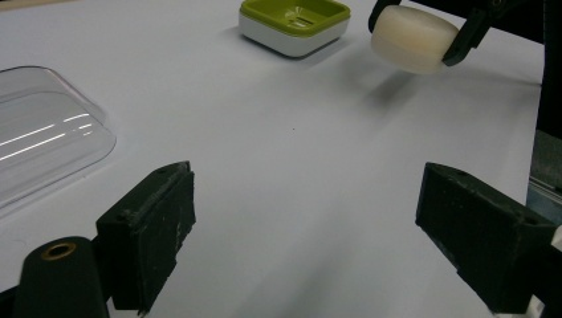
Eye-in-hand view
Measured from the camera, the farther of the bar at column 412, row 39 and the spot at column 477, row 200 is the bar at column 412, row 39.
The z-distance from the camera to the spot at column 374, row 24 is 25.3 centimetres.
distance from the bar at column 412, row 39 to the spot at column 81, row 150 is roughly 25.0 centimetres
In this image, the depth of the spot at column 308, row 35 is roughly 30.0 centimetres.
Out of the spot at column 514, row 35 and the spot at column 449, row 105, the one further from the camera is the spot at column 514, row 35.
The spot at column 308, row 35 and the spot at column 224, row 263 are 24.3 centimetres apart.
